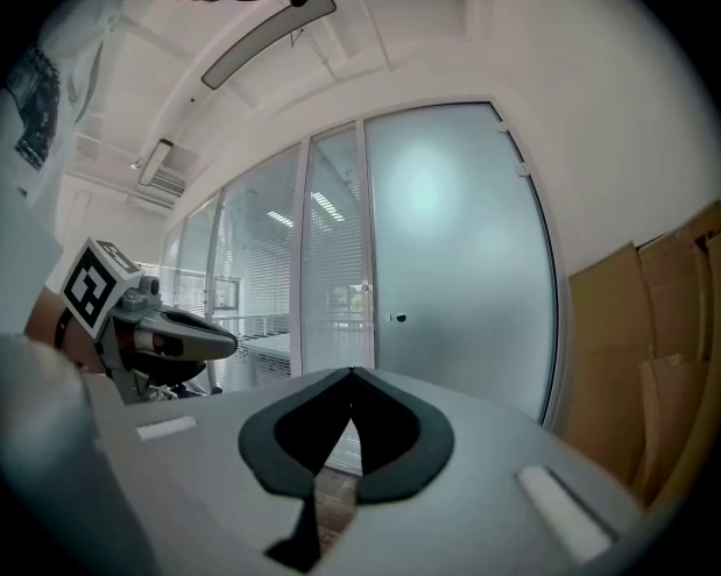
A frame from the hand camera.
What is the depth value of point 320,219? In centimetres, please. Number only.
92.2

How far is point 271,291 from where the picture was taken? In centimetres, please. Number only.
101.1

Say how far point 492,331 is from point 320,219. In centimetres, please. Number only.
99.9

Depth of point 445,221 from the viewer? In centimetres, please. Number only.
72.2

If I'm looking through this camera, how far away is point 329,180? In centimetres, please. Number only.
92.6

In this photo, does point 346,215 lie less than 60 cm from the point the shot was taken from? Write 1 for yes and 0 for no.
0

